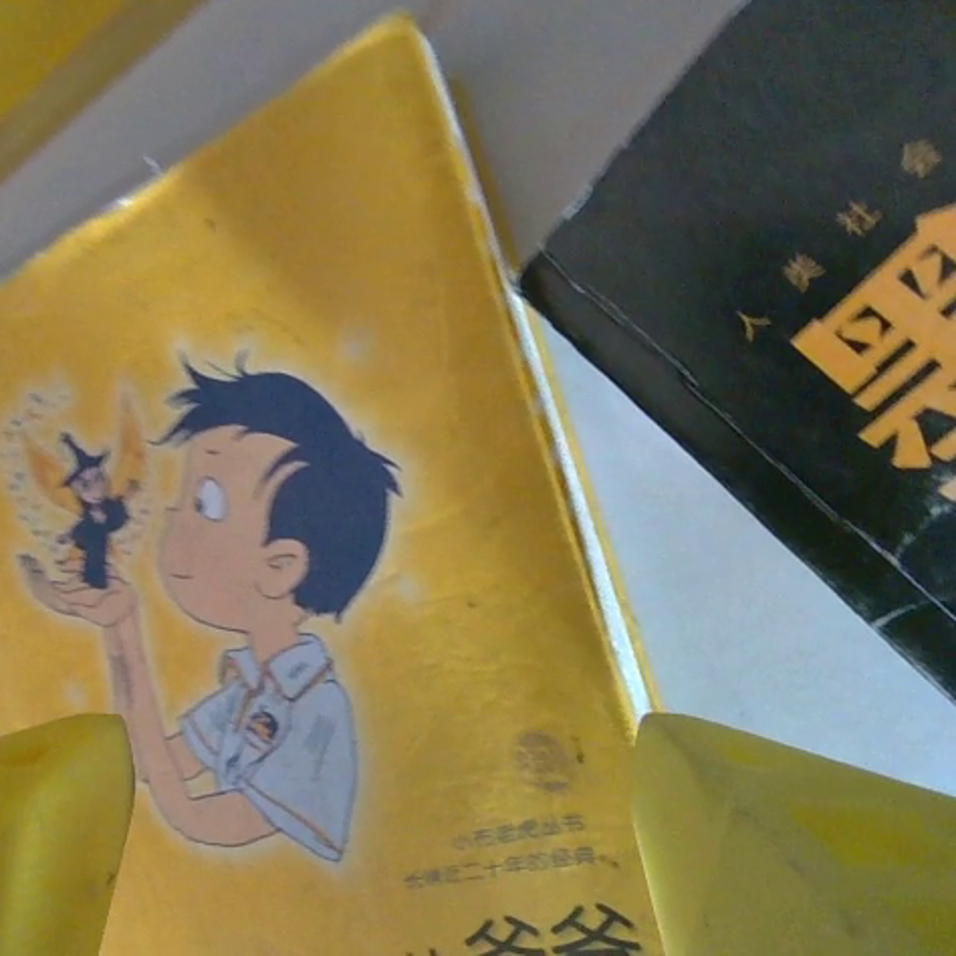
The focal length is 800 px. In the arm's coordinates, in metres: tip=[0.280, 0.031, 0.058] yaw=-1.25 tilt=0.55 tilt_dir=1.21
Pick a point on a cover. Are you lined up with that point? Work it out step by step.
Cover: pixel (789, 269)
Going straight down, the gripper lands at: (462, 674)
Error right in the picture: about 0.040 m
Error up in the picture: about 0.058 m
Picture right, in the arm's axes = (cos(yaw), sin(yaw)) = (cos(-1.25), sin(-1.25)) = (0.315, -0.949)
Picture up, in the arm's axes = (-sin(yaw), cos(yaw)) = (0.949, 0.315)
Move = error right * picture right + error up * picture up = 0.040 * (0.315, -0.949) + 0.058 * (0.949, 0.315) = (0.068, -0.020) m
New position = tip + move = (0.280, 0.031) + (0.068, -0.020) = (0.348, 0.011) m
Distance to move = sqrt(0.068^2 + (-0.020)^2) = 0.071 m
Lined up (within 0.02 m)? 0.071 >= 0.02, so no
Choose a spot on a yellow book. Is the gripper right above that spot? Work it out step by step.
Yellow book: pixel (239, 446)
Going straight down, the gripper lands at: (462, 674)
Error right in the picture: about -0.041 m
Error up in the picture: about 0.033 m
Picture right, in the arm's axes = (cos(yaw), sin(yaw)) = (cos(-1.25), sin(-1.25)) = (0.315, -0.949)
Picture up, in the arm's axes = (-sin(yaw), cos(yaw)) = (0.949, 0.315)
Move = error right * picture right + error up * picture up = -0.041 * (0.315, -0.949) + 0.033 * (0.949, 0.315) = (0.018, 0.049) m
New position = tip + move = (0.280, 0.031) + (0.018, 0.049) = (0.298, 0.080) m
Distance to move = sqrt(0.018^2 + 0.049^2) = 0.052 m
Lined up (within 0.02 m)? 0.052 >= 0.02, so no
